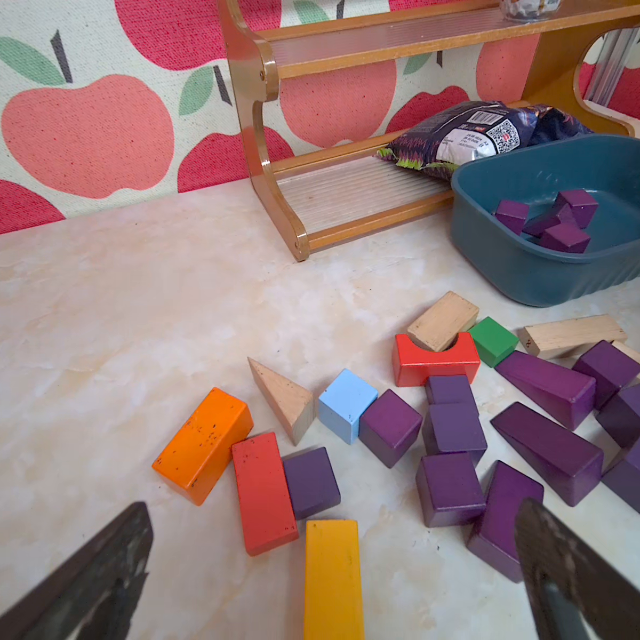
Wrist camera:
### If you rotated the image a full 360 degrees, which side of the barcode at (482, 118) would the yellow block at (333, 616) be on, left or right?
left

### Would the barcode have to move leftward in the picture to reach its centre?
yes

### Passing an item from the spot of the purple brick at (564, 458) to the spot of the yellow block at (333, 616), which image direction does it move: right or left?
left

